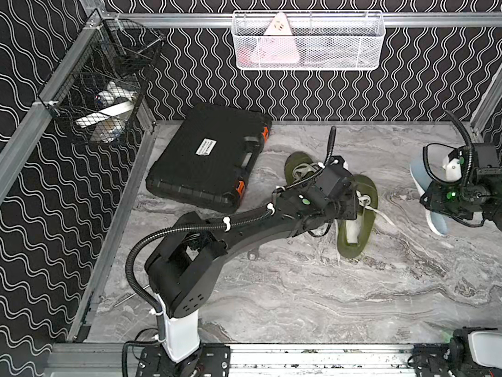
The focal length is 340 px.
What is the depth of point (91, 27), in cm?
90.4
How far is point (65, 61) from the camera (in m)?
0.808
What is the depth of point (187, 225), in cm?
49.7
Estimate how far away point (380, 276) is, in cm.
89.0
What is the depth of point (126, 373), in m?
0.715
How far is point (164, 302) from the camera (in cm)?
48.6
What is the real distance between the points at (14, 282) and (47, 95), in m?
0.382
